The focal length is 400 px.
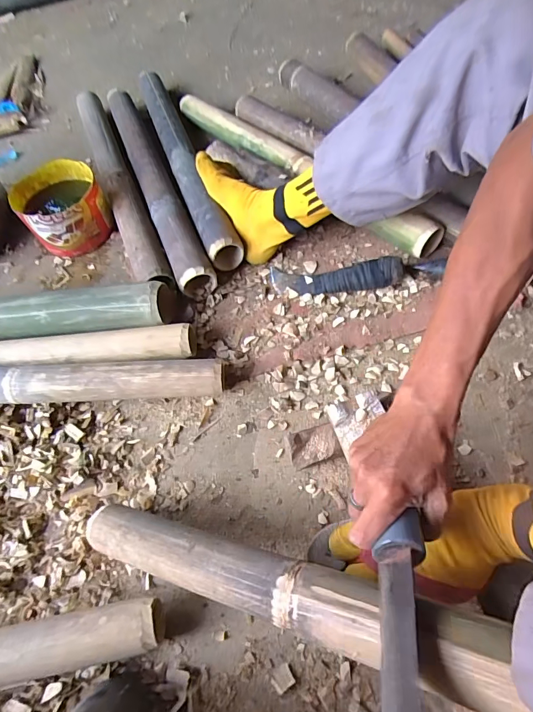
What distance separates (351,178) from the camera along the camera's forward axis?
0.490 m

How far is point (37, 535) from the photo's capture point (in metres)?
0.506

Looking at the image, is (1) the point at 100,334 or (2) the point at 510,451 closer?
(2) the point at 510,451

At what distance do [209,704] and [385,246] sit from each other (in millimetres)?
642

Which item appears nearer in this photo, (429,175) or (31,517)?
(429,175)

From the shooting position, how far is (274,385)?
579 millimetres

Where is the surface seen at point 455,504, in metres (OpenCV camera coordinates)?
(0.171, 0.134, 0.366)

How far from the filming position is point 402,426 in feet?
1.099

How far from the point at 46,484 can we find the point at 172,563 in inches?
9.35

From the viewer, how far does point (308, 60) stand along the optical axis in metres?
1.008

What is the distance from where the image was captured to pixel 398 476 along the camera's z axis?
30.9cm

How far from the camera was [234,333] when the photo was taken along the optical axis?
621 mm

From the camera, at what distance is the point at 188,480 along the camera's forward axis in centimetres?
52.9

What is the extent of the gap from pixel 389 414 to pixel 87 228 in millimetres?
620

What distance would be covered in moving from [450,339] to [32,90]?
4.274 feet

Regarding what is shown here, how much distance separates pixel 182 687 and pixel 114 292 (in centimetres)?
48.4

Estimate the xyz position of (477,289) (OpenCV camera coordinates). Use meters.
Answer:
(0.168, -0.053, 0.322)

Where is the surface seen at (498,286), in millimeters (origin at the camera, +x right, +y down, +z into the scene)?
(182, -55, 318)

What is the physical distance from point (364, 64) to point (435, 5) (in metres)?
0.356

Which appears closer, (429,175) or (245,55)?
(429,175)

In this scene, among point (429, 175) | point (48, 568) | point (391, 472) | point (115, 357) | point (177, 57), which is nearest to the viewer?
point (391, 472)

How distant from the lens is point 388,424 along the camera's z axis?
346mm

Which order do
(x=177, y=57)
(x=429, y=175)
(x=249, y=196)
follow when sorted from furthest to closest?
1. (x=177, y=57)
2. (x=249, y=196)
3. (x=429, y=175)
